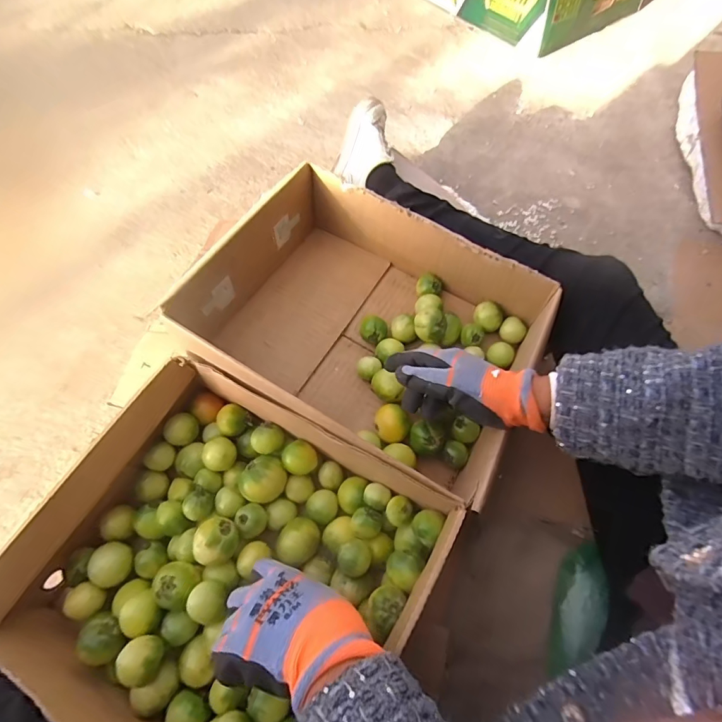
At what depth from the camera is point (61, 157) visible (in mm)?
990

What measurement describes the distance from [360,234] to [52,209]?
70.6cm

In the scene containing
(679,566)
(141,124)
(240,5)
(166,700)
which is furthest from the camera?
(240,5)

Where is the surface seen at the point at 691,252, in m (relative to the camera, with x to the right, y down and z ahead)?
(0.550, -0.181, 0.697)

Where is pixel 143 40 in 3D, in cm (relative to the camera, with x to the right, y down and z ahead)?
(-61.8, -91.9, 125.1)

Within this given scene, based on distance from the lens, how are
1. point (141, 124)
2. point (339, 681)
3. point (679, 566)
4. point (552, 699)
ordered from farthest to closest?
point (141, 124), point (552, 699), point (339, 681), point (679, 566)

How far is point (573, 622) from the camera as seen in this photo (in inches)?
17.40

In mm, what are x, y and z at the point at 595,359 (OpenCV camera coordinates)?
(196, -2, 359)

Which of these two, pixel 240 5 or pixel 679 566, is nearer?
pixel 679 566

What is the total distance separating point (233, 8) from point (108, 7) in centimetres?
41.1

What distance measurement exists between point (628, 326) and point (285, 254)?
43.3cm

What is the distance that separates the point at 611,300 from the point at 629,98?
27.74 inches

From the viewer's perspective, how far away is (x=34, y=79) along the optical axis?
1.166 meters

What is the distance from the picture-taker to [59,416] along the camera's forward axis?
27.80 inches

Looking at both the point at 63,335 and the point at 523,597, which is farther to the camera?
the point at 63,335

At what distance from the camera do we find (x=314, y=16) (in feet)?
4.026

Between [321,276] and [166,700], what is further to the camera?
[321,276]

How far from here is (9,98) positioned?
1.126 m

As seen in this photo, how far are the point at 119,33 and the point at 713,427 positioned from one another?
5.578 ft

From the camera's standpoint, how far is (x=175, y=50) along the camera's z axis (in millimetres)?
1212

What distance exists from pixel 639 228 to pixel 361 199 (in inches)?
20.86

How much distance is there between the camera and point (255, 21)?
125.0 cm

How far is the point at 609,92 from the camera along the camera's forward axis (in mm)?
1170
